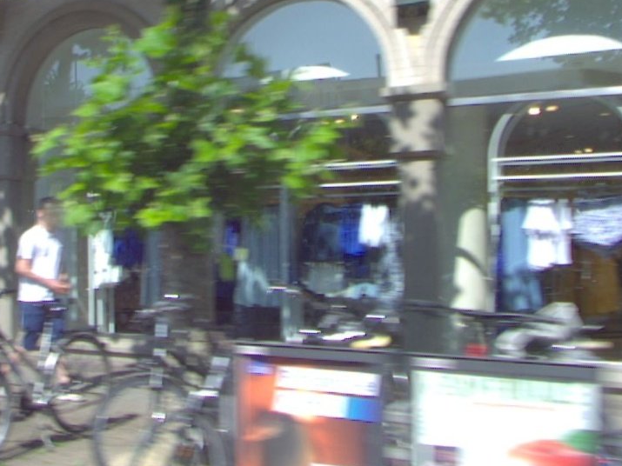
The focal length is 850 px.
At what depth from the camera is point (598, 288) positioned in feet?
42.3

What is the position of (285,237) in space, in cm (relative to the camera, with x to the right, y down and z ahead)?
(-30, 5, 971)

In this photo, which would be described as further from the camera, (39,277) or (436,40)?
(436,40)

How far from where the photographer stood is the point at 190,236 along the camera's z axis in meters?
5.15

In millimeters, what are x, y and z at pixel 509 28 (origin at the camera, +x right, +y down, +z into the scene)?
(1808, -1858, 8595)

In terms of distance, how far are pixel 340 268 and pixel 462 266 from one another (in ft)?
4.16

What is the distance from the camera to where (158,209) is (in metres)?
4.85

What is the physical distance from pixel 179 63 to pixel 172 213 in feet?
3.03

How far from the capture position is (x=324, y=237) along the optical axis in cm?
976

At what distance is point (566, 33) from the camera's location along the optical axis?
8.42 meters

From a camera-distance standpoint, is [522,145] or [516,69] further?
[522,145]

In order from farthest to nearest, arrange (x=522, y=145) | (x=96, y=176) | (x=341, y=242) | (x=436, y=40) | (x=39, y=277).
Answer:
(x=522, y=145) > (x=341, y=242) > (x=436, y=40) > (x=39, y=277) > (x=96, y=176)

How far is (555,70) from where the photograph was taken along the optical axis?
9175mm

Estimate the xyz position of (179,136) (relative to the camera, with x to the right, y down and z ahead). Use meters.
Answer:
(-0.79, -0.56, 5.09)

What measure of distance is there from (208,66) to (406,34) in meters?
3.31

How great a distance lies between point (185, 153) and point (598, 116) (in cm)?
883

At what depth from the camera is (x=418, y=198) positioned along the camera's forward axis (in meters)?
8.28

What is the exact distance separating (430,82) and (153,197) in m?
3.92

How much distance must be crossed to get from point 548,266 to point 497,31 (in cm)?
223

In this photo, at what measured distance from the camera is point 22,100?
9.94 meters

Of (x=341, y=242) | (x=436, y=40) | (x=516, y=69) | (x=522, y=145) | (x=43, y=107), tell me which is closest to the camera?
(x=436, y=40)

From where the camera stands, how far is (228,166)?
5055mm

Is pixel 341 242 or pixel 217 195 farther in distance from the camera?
pixel 341 242
